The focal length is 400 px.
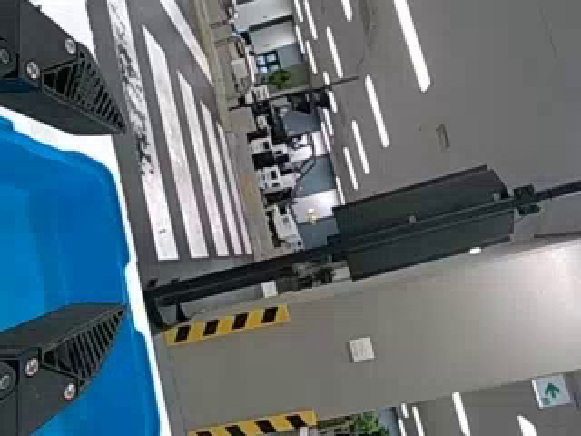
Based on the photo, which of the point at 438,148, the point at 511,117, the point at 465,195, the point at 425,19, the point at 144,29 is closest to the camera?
the point at 465,195

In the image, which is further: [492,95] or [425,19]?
[425,19]

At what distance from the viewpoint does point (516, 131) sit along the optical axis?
3.078 meters

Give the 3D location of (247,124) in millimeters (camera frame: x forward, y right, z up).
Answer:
(7388, -817, 1764)

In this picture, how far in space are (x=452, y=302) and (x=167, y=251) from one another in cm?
193.1

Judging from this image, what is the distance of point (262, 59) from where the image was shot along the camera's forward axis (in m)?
7.687

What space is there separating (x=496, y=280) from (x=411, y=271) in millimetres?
477

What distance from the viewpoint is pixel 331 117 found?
7694mm

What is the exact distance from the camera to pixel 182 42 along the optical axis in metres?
5.200

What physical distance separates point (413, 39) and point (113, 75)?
328.1cm

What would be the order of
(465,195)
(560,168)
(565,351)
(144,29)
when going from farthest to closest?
(144,29)
(560,168)
(565,351)
(465,195)

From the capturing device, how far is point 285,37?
768.0cm

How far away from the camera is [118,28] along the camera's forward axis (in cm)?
281.9

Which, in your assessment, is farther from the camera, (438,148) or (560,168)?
(438,148)

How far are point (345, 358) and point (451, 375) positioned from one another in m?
0.592

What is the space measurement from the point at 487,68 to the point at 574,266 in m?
1.731

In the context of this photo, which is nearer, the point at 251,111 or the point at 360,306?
the point at 360,306

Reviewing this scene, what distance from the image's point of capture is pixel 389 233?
5.486 feet

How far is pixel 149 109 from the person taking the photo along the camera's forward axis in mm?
3147

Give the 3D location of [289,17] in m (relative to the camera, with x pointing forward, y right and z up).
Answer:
(7.675, -0.030, 3.927)

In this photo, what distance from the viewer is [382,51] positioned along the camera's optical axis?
5.722 m

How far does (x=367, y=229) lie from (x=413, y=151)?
4.184m

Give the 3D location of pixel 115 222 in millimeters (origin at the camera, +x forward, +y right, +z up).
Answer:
(451, -208, -5)
